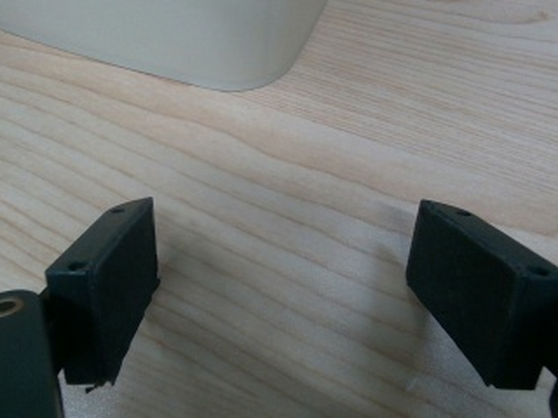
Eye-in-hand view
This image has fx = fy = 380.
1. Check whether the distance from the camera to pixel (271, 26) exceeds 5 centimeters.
Yes
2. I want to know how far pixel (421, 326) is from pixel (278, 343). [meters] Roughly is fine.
Around 0.04 meters.
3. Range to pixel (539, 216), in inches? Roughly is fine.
5 inches.
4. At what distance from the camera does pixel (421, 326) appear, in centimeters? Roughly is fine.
Roughly 10 centimeters from the viewpoint.
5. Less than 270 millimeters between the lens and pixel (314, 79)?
Yes
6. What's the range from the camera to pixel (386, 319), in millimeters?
102 millimeters, roughly.
